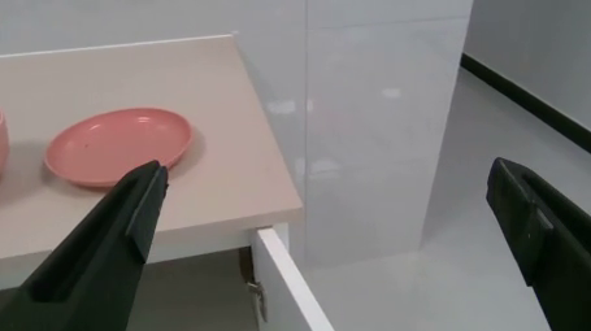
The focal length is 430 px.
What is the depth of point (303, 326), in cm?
37.1
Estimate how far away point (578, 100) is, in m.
1.669
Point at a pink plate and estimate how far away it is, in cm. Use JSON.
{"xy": [129, 136], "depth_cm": 54.0}
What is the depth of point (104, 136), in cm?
53.8
